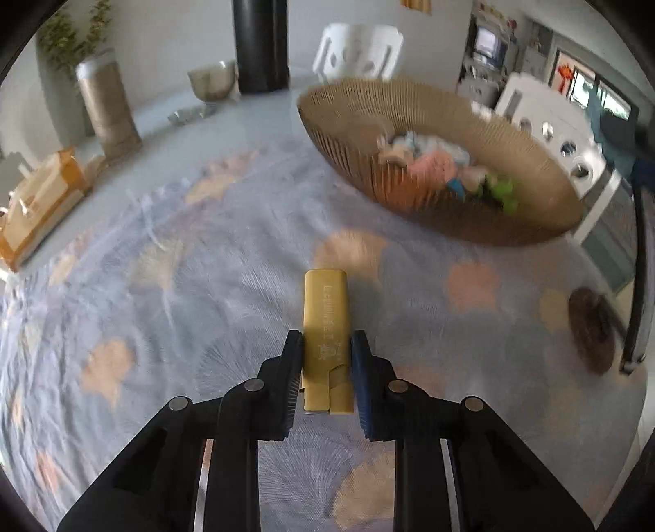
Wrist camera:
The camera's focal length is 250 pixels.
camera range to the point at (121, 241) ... 0.17 meters
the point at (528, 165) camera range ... 0.19 meters
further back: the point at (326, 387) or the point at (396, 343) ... the point at (396, 343)
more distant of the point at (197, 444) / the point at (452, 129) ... the point at (452, 129)
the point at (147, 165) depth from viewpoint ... 0.25 meters
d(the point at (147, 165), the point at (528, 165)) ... 0.46 meters
